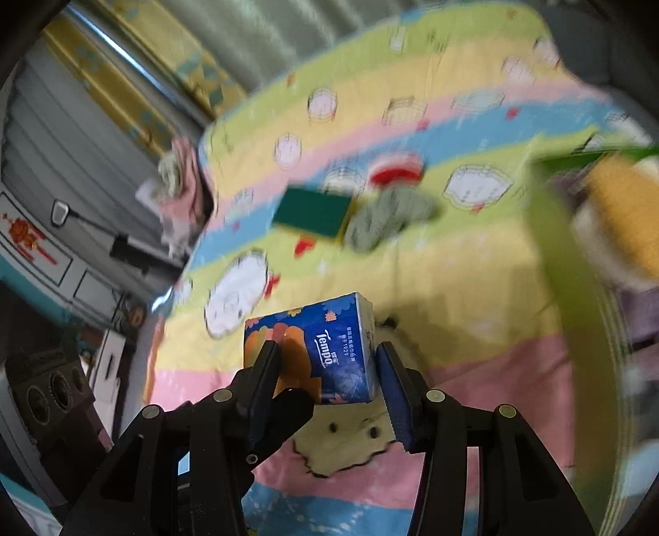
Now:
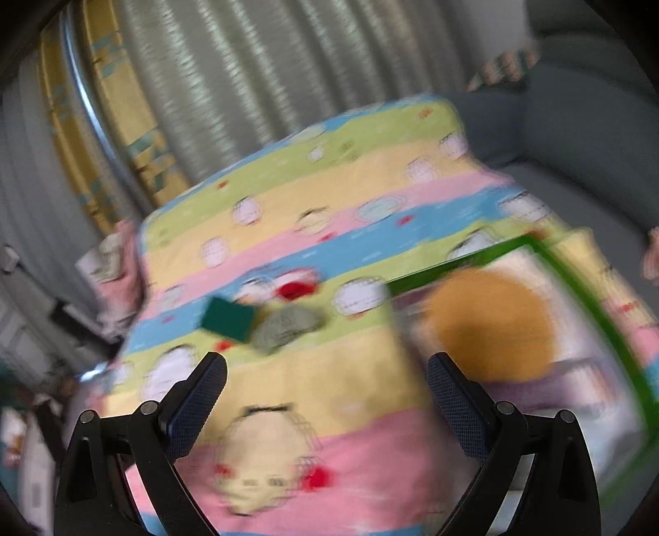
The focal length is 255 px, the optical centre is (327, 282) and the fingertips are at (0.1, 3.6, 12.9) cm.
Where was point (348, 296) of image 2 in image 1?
[462, 185]
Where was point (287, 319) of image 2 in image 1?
[393, 203]
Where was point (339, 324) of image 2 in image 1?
[458, 215]
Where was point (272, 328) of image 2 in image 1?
[373, 215]
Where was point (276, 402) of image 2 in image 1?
[381, 315]
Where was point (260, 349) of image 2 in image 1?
[357, 244]
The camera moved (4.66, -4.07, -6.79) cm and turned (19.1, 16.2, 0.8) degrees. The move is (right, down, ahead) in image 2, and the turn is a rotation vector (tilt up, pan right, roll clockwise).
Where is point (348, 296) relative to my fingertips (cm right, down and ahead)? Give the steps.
Same point in image 1: (462, 185)
Lens distortion: too large to triangulate
Depth ~ 36.5 cm
Right of the camera = (x - centre x) * depth / focal length = (348 - 327) * 36.5 / 255 = 3.0 cm
Down from the camera = (y - centre y) * depth / focal length = (296 - 282) * 36.5 / 255 = 2.0 cm
Offset = (right, down, depth) - fingertips = (3.0, 2.0, 36.5) - (0.1, 3.6, 12.9) = (2.9, -1.6, 23.6) cm
Between the fingers? no
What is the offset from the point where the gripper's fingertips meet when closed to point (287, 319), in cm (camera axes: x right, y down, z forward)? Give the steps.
Same point in image 1: (393, 203)
Lens distortion: too large to triangulate
Depth ~ 31.9 cm
Right of the camera ~ -5.1 cm
Down from the camera ~ 4.8 cm
Offset = (right, down, depth) - fingertips = (-5.1, 4.8, 31.9) - (0.1, 3.6, 12.9) = (-5.2, 1.2, 19.0) cm
Between the fingers? no
